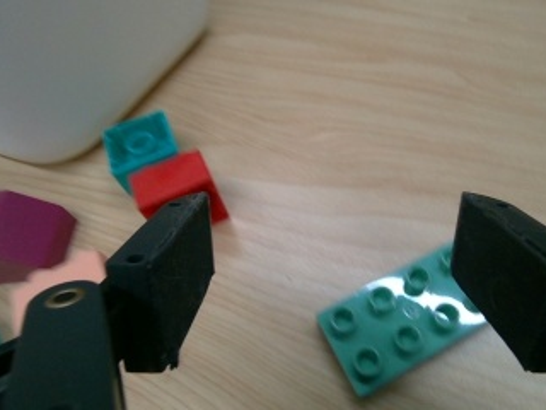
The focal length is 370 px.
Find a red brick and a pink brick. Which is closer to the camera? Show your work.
Red brick: at (174, 183), depth ~ 15.0 cm
Pink brick: at (81, 269), depth ~ 12.7 cm
Compare the depths: 12.7 < 15.0
Closer to the camera: pink brick
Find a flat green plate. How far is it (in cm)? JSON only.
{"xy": [403, 315], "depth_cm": 13.2}
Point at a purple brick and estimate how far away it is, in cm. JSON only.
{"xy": [5, 231], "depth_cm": 15.3}
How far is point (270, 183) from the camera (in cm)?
18.5
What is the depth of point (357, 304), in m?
0.135
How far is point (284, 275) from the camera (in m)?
0.157
